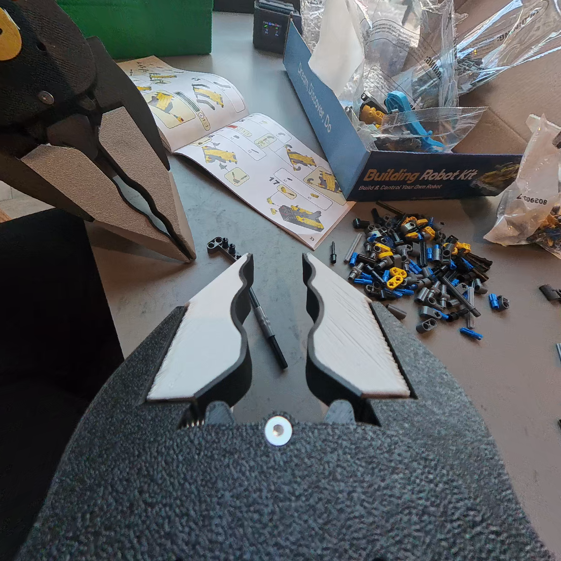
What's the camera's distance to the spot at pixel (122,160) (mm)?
146 mm
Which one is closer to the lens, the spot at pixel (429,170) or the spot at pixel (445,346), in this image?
the spot at pixel (445,346)
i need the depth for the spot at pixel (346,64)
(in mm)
236 mm
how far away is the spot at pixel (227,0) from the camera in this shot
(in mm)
487 mm
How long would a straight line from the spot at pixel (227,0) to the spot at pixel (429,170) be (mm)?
589 mm
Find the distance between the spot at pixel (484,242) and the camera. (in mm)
268 mm
